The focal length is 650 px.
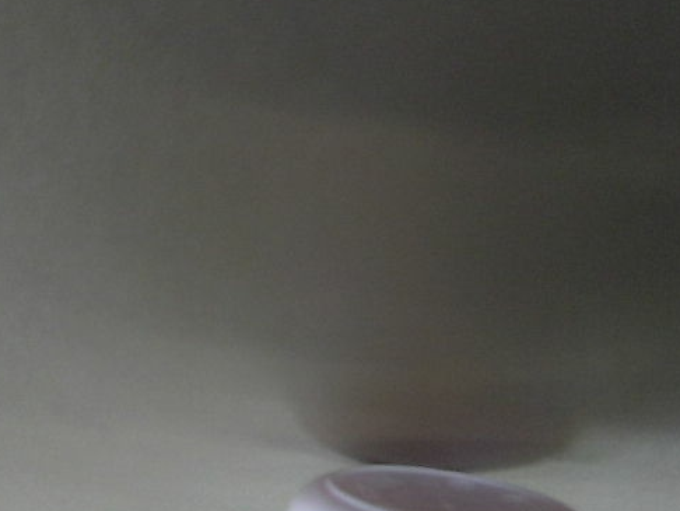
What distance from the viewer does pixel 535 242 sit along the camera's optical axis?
64 mm

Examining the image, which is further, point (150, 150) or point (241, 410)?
point (241, 410)

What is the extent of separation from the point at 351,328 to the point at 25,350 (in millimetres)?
50

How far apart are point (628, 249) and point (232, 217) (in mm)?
38

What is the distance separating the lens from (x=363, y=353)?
90 millimetres

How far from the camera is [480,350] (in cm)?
8.6

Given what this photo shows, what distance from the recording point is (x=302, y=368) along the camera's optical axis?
0.315ft

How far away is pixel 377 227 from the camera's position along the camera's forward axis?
0.063 metres

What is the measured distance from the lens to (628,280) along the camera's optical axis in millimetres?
69

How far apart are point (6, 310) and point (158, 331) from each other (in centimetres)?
1.9

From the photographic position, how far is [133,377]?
4.05 inches

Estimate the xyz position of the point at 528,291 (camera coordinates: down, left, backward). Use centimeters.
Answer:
(0.4, -2.1, -7.2)

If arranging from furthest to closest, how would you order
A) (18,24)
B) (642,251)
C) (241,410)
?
1. (241,410)
2. (642,251)
3. (18,24)

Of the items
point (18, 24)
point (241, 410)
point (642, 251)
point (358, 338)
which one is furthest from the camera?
point (241, 410)

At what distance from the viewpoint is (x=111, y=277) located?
74 millimetres

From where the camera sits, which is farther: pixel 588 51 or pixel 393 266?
pixel 393 266

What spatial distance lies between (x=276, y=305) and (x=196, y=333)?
1.5 centimetres

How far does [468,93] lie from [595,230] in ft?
0.074

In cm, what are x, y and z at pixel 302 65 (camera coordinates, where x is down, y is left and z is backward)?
(-1.3, 0.3, -4.5)

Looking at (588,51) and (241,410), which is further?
(241,410)

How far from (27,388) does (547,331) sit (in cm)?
8.6

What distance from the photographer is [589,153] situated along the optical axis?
5.2 cm

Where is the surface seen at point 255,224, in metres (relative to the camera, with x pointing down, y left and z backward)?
(-0.003, 0.008, -0.063)
